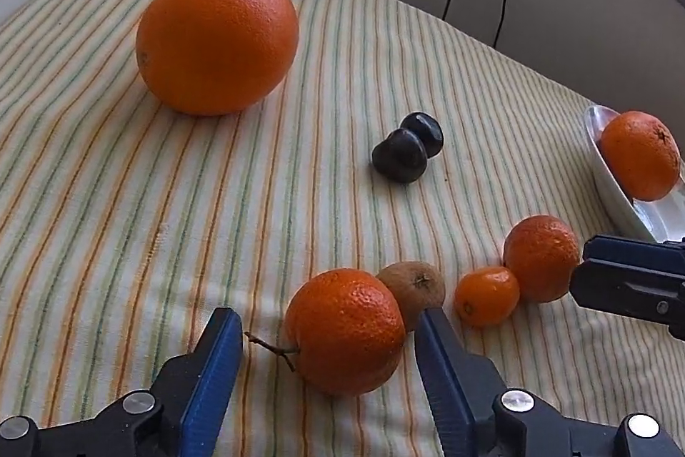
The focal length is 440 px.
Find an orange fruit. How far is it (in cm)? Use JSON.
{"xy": [218, 40], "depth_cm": 15.5}
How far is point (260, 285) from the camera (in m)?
0.147
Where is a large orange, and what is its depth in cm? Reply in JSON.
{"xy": [345, 321], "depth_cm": 11.5}
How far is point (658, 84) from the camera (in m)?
0.535
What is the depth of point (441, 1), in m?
0.487
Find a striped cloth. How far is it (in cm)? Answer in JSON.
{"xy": [47, 234], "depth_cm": 12.6}
